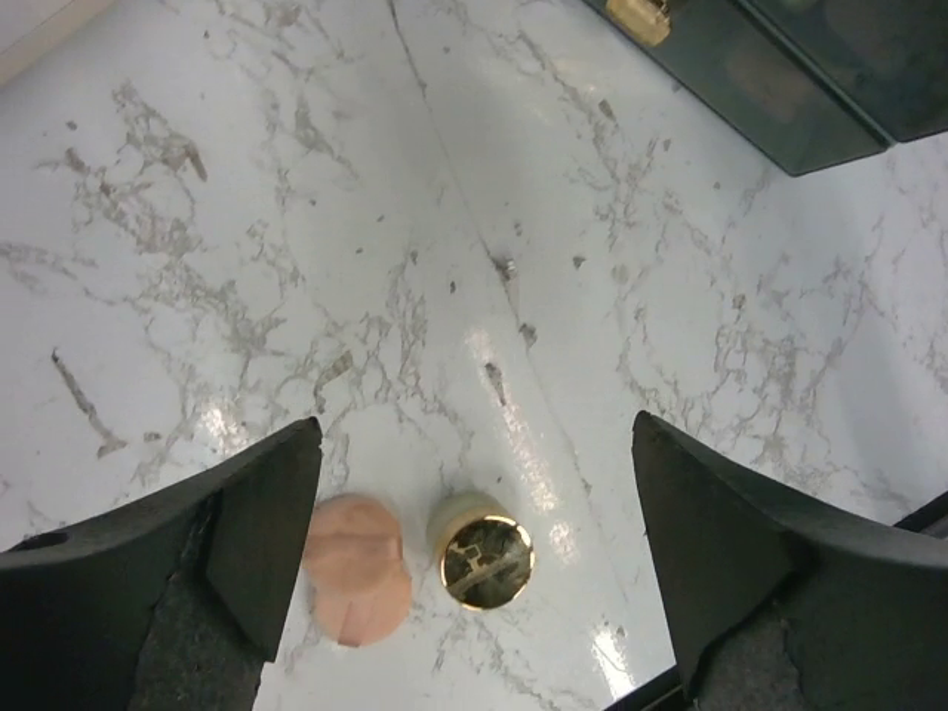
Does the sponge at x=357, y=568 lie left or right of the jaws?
Hmm, left.

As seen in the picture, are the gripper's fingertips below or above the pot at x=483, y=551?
The gripper's fingertips appear above the pot at x=483, y=551 in the picture.

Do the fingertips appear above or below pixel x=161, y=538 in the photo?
In the photo, the fingertips are above pixel x=161, y=538.

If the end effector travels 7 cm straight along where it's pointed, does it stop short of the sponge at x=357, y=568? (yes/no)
No

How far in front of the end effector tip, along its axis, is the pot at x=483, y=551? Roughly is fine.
About 0.04 m, forward only.

